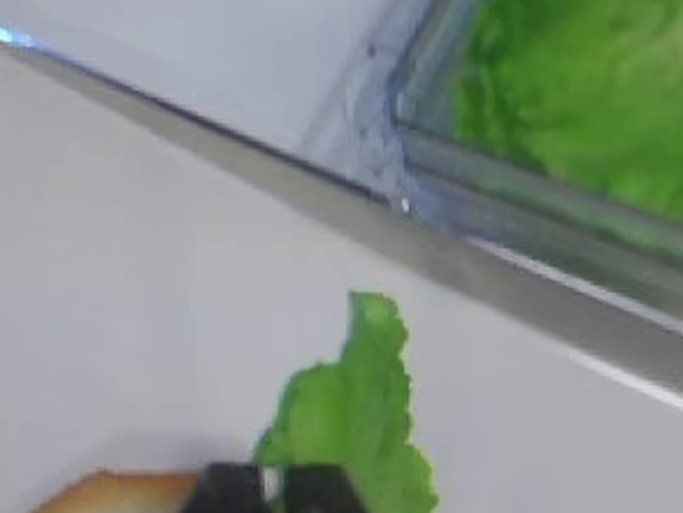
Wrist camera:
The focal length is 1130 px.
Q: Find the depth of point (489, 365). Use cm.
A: Close to 29.7 centimeters.
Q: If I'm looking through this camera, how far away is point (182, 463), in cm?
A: It's 30.3 centimeters away.
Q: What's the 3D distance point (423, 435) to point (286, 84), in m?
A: Looks like 0.116 meters.
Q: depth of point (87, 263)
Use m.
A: Approximately 0.328 meters.
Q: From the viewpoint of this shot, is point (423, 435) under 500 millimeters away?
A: yes
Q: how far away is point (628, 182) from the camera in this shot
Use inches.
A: Looks like 10.5 inches.
